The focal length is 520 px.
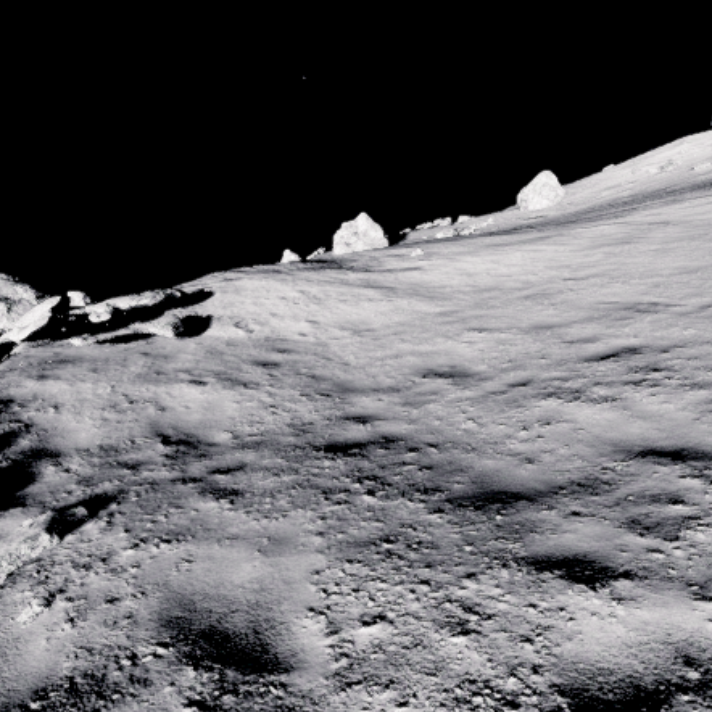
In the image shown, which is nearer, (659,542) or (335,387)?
(659,542)

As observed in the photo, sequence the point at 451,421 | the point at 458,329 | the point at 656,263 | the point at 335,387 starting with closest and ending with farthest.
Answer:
1. the point at 451,421
2. the point at 335,387
3. the point at 458,329
4. the point at 656,263

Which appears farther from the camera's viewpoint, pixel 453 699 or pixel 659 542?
pixel 659 542

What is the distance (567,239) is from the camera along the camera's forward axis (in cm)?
1741

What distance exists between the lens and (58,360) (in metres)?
11.2

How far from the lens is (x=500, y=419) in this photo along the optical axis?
637 centimetres

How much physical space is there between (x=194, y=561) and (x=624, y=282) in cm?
1064

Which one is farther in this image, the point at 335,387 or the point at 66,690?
the point at 335,387

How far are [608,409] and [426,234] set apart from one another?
1245 inches

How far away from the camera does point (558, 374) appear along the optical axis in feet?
24.0

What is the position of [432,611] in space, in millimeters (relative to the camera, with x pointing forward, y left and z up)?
(3334, -517, -1711)

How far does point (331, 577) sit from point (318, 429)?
3.38 metres

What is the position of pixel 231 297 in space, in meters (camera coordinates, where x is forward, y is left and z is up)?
(15.56, 3.57, 1.68)

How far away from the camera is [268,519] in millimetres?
4836

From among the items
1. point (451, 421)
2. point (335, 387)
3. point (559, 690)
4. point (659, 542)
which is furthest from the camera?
point (335, 387)

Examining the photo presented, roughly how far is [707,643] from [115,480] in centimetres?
602

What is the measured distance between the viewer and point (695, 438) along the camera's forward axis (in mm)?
4773

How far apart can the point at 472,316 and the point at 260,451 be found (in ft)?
21.7

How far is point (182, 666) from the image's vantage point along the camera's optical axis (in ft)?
11.0

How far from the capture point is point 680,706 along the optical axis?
2418 mm

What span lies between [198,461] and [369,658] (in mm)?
4027

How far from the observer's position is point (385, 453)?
5979 millimetres

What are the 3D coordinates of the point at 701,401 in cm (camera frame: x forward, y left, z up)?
(542, -388, -52)
